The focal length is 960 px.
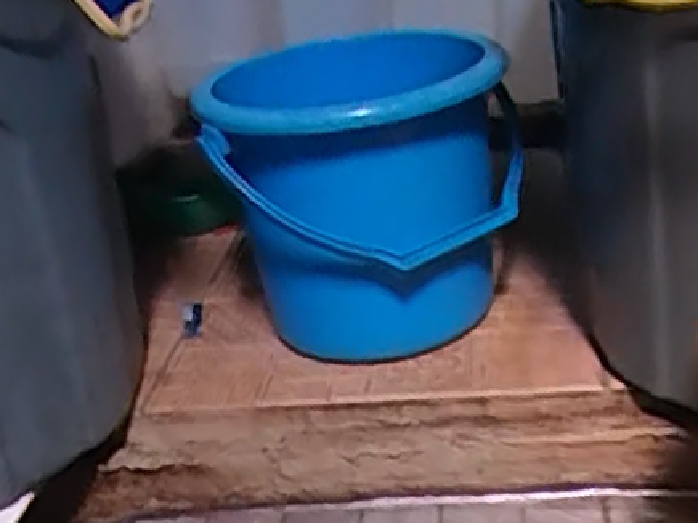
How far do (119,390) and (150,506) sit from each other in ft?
0.346

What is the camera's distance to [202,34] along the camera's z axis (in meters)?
1.072

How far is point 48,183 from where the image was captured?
70.5cm

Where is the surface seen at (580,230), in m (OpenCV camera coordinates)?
(0.249, -0.034, 1.026)

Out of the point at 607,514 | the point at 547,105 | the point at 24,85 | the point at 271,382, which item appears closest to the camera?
the point at 24,85

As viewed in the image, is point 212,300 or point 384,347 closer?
point 384,347

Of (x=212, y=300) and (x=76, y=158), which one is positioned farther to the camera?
(x=212, y=300)

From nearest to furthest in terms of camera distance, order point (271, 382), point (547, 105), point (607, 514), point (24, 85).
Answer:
point (24, 85)
point (607, 514)
point (271, 382)
point (547, 105)

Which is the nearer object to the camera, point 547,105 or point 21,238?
point 21,238

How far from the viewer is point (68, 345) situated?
0.745 meters

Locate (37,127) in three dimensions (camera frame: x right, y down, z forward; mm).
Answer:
(-220, -95, 690)

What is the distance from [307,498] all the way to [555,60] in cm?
44.8

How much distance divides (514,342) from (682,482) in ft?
0.609

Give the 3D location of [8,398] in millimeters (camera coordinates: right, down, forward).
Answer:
(-248, 100, 712)

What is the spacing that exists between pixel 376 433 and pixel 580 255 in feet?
1.181

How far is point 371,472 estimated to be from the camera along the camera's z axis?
80.6cm

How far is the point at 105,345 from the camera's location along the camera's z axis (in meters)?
0.795

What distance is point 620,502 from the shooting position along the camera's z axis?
76.0 centimetres

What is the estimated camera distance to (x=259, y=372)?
891 millimetres

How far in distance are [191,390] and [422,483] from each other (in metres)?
0.243

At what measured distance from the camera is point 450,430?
2.620 ft

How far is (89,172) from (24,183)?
0.226 feet

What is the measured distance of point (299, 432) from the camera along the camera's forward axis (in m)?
0.836
